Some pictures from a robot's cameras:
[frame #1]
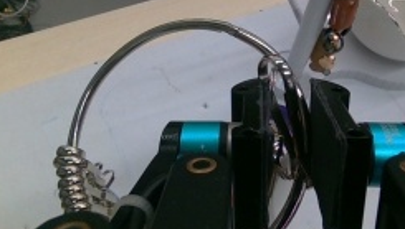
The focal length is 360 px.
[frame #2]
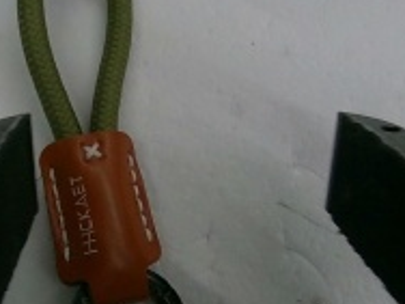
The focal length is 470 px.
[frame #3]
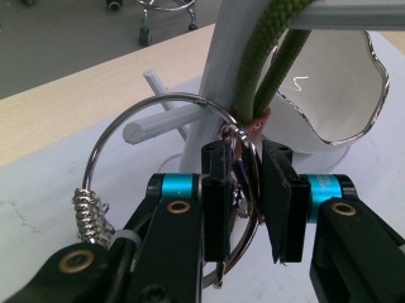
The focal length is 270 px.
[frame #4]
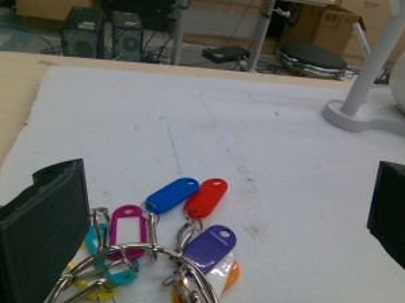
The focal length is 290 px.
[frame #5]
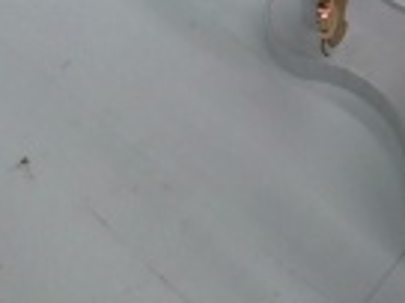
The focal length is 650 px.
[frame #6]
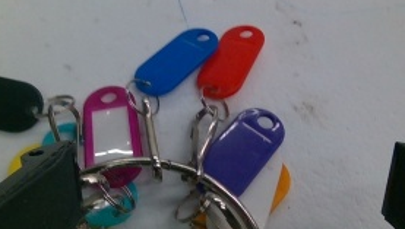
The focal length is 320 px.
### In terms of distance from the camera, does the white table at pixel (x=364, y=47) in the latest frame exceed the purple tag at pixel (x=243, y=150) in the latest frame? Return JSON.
{"answer": true}

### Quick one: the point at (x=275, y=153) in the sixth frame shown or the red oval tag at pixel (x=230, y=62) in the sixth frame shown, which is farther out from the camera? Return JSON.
{"answer": "red oval tag at pixel (x=230, y=62) in the sixth frame shown"}

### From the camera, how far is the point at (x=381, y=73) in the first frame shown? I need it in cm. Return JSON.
{"answer_cm": 37.0}

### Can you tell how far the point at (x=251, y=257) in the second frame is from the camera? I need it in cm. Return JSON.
{"answer_cm": 11.6}

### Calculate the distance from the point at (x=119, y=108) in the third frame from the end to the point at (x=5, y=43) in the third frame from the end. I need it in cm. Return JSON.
{"answer_cm": 226.0}

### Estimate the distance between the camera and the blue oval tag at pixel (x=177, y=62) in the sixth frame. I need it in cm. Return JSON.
{"answer_cm": 14.9}

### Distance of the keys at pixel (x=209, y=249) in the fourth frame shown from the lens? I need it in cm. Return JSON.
{"answer_cm": 18.2}

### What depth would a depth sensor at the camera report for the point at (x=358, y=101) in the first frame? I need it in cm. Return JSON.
{"answer_cm": 37.0}

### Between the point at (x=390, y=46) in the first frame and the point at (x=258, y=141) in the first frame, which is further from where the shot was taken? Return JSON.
{"answer": "point at (x=390, y=46) in the first frame"}

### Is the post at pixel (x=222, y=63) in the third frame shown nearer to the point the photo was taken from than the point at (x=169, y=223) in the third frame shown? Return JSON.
{"answer": false}

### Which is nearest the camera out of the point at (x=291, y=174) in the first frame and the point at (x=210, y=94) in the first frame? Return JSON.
{"answer": "point at (x=291, y=174) in the first frame"}

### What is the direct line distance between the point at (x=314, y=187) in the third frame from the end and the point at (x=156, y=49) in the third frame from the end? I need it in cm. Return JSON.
{"answer_cm": 205.6}

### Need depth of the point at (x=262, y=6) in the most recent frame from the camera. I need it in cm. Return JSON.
{"answer_cm": 18.2}

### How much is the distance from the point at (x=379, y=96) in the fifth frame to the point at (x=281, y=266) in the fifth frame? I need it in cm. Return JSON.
{"answer_cm": 8.6}

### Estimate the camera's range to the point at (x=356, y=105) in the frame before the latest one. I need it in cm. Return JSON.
{"answer_cm": 29.4}

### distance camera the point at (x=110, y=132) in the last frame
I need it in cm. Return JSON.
{"answer_cm": 12.5}

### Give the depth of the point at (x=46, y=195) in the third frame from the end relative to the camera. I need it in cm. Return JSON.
{"answer_cm": 6.5}

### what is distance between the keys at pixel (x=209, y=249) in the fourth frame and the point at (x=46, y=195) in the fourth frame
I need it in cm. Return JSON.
{"answer_cm": 13.4}

